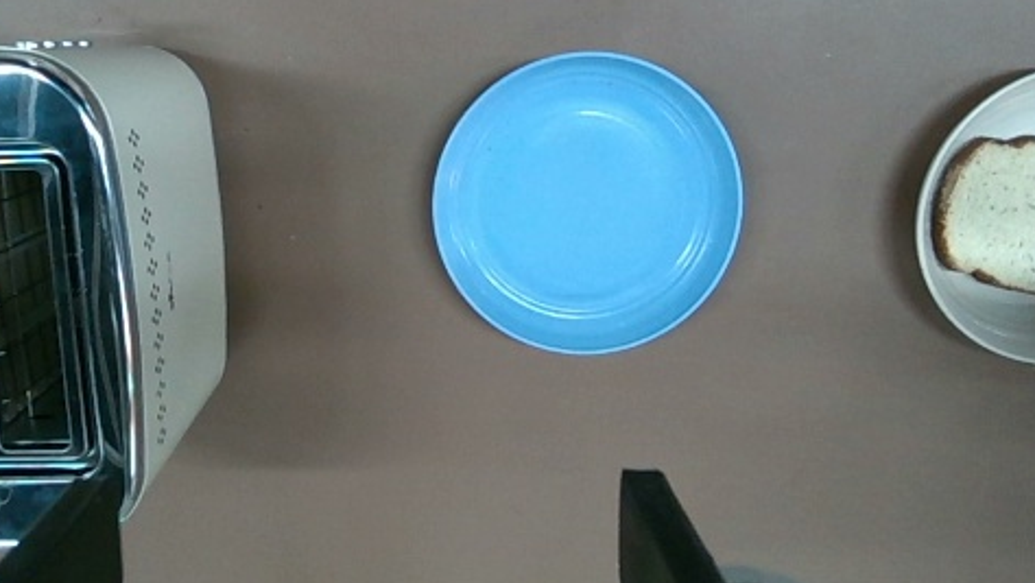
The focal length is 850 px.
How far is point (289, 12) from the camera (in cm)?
54.8
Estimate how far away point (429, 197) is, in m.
0.566
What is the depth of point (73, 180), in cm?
38.5
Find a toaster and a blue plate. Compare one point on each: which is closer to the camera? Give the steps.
Toaster: pixel (60, 162), depth ≈ 38.3 cm
Blue plate: pixel (588, 175), depth ≈ 55.5 cm
Comparison: 38.3 < 55.5
Closer: toaster
